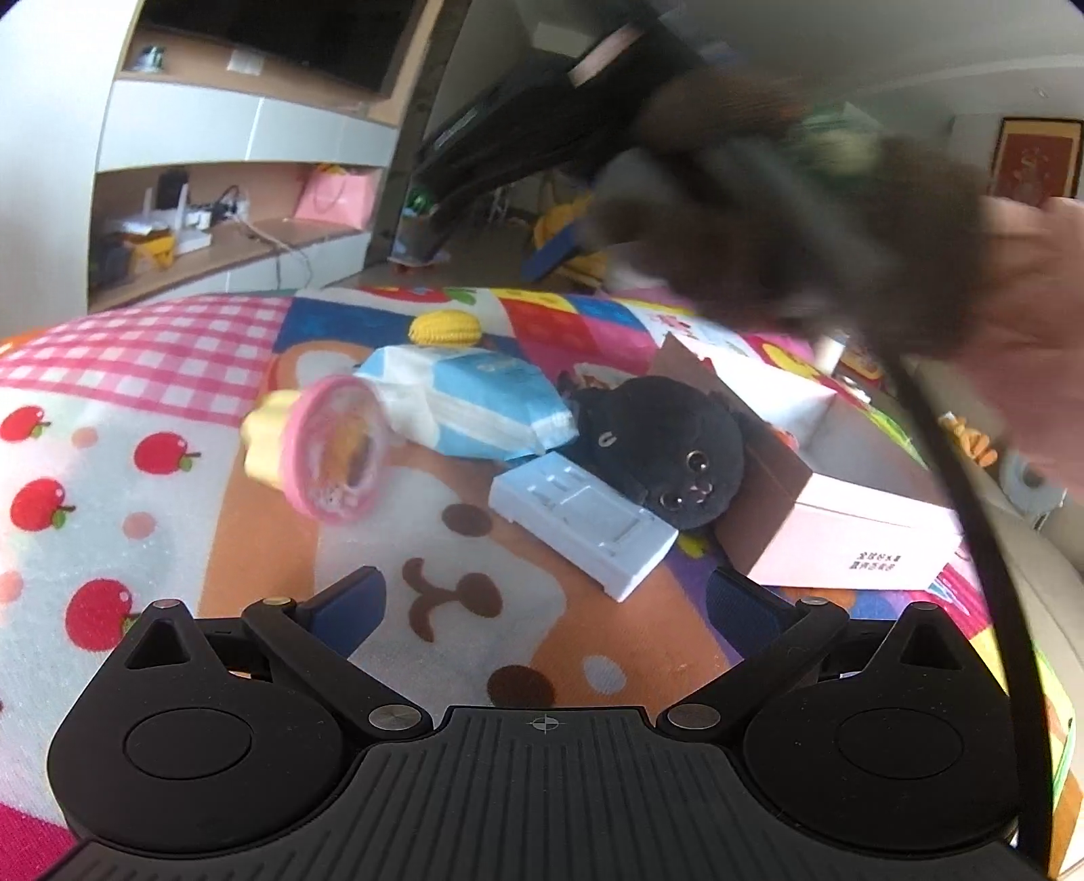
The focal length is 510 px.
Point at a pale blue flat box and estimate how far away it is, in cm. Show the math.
Position in the image: (583, 522)
Endpoints: (515, 467), (652, 570)
Apparent size = sqrt((652 - 515)^2 + (570 - 467)^2) = 171 px
True size: about 7.7 cm
Distance from the camera = focal length * true size / apparent size = 510 * 7.7 / 171 = 23.0 cm
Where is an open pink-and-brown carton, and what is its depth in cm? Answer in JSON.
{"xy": [834, 488], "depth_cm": 21.4}
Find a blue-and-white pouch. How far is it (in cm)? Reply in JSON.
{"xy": [468, 400], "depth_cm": 22.4}
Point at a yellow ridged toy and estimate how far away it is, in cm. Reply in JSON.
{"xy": [446, 327], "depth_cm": 36.1}
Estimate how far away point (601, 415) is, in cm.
25.4
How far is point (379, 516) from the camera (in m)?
0.204
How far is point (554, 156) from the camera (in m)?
0.184
